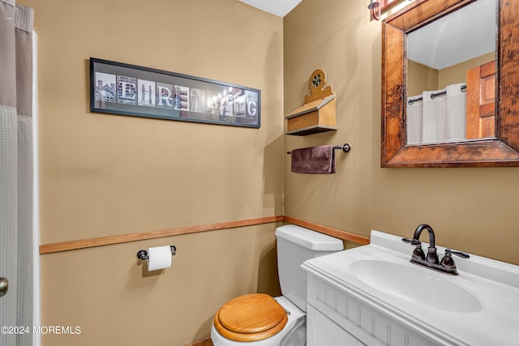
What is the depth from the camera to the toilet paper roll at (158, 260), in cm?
140.3
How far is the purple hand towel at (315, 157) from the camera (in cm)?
151.2
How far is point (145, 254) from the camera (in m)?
1.42
